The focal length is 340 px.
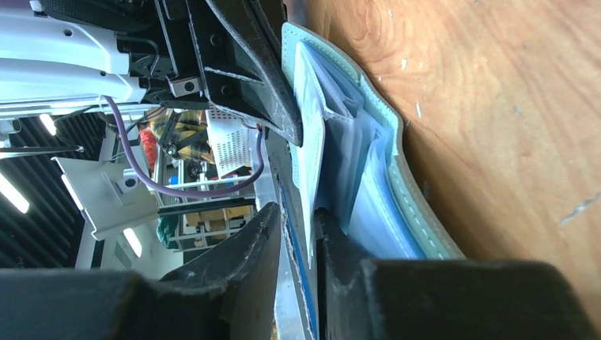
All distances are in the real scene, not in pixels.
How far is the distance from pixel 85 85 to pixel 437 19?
38.1 centimetres

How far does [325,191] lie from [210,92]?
113 millimetres

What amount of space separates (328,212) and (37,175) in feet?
14.851

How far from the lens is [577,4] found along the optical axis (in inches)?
1.76

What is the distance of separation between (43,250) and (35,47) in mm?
4271

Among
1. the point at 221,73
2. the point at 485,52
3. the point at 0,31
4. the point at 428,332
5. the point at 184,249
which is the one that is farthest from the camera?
the point at 184,249

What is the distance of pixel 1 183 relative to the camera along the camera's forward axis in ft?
10.010

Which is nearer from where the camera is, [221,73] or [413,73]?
[413,73]

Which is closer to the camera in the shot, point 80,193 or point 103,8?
point 103,8

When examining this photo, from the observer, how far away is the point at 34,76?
32.9 centimetres

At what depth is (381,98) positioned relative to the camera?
10.4 centimetres

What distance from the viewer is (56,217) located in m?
3.914

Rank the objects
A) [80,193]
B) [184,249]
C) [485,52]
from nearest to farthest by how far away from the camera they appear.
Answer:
[485,52] < [80,193] < [184,249]

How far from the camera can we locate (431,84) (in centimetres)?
8.0

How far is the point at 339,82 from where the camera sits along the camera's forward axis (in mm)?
122

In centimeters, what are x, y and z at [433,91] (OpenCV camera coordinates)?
(3.2, -1.9, 7.9)

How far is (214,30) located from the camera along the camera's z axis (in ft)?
0.621

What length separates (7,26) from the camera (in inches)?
10.03

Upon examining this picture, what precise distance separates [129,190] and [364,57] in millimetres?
949

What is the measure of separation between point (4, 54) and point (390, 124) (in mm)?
329

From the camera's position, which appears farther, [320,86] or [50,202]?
[50,202]

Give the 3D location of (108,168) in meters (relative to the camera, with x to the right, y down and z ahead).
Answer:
(-0.501, -0.005, 0.897)

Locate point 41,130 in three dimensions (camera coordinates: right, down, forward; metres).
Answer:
(-2.773, -0.420, 3.676)
